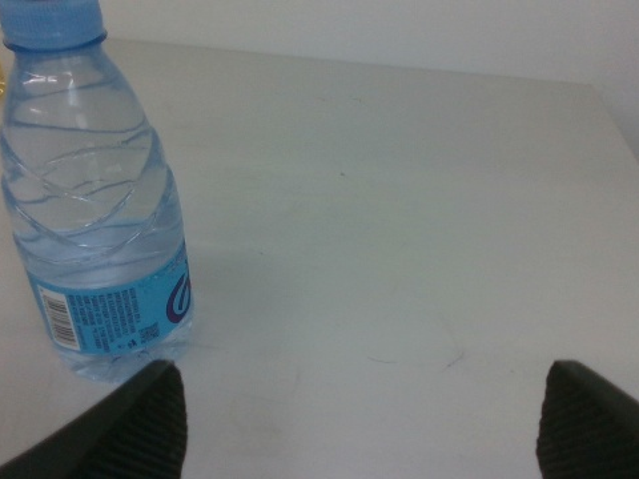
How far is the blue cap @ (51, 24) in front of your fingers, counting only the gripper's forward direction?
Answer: 10 cm.
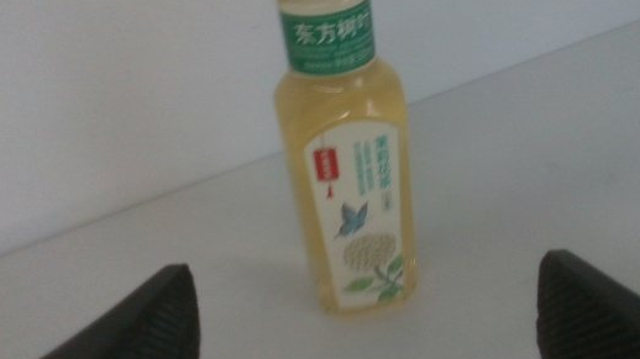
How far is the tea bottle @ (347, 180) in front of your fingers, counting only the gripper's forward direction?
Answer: 14 cm.
